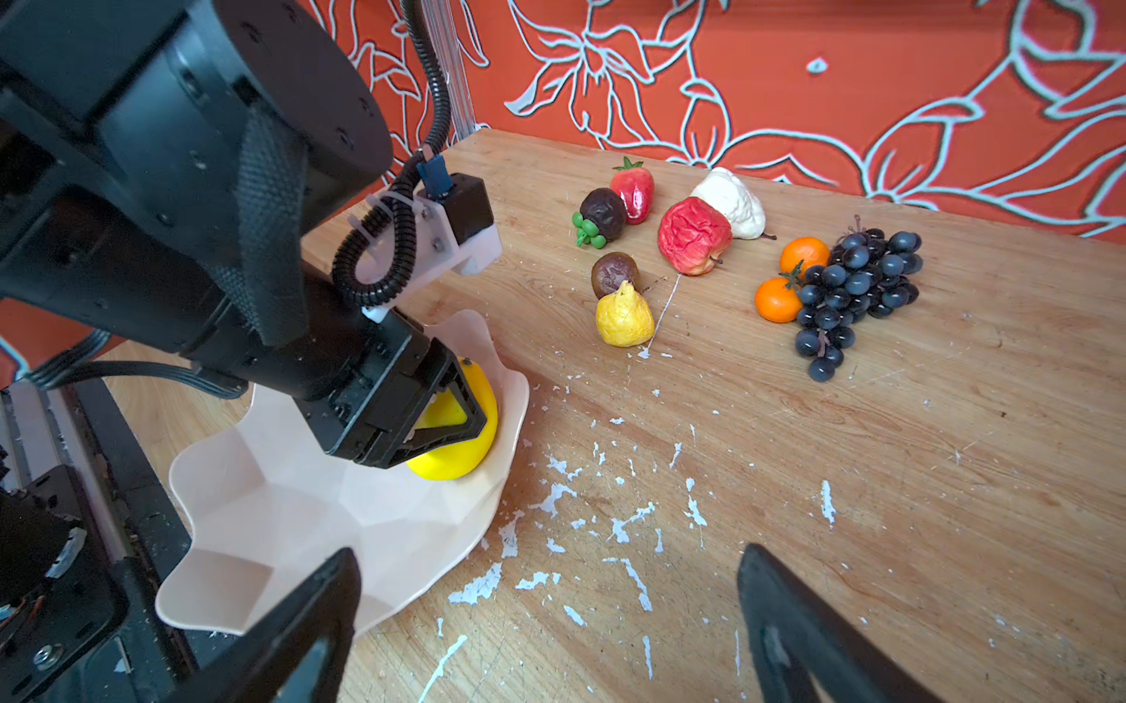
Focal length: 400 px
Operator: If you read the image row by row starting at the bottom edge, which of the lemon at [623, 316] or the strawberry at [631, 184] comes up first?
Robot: The lemon
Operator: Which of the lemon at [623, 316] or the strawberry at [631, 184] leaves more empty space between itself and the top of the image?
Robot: The lemon
